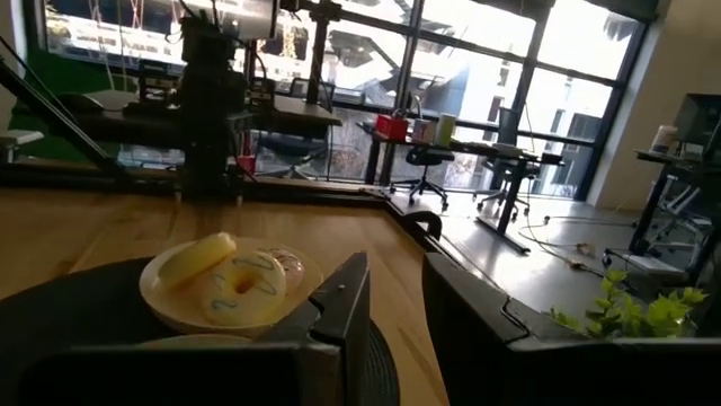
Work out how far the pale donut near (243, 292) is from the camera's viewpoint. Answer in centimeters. 37.1
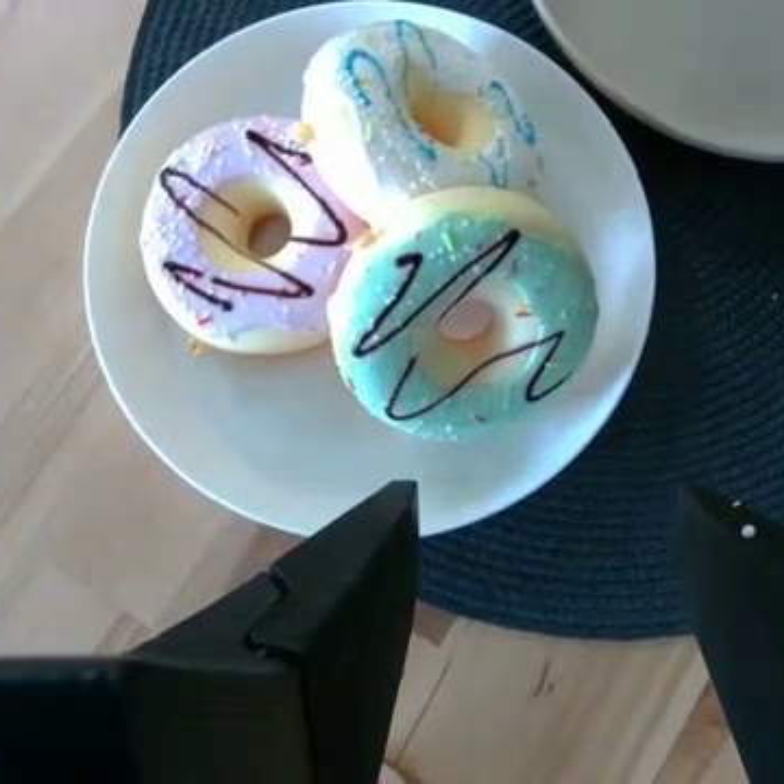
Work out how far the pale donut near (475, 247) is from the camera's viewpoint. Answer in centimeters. 19.8
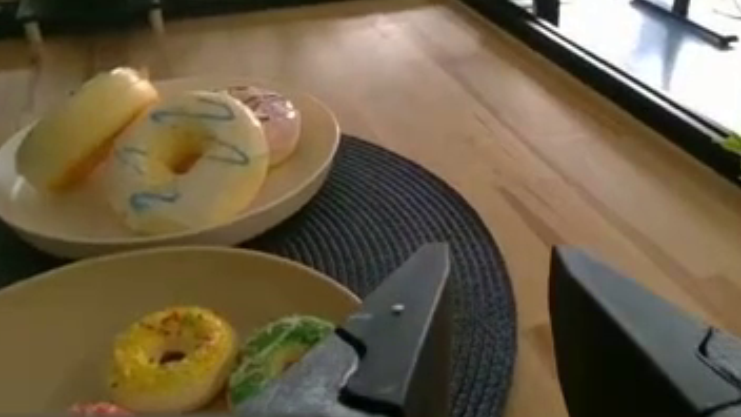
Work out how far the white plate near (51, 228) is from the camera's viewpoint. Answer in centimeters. 35.0
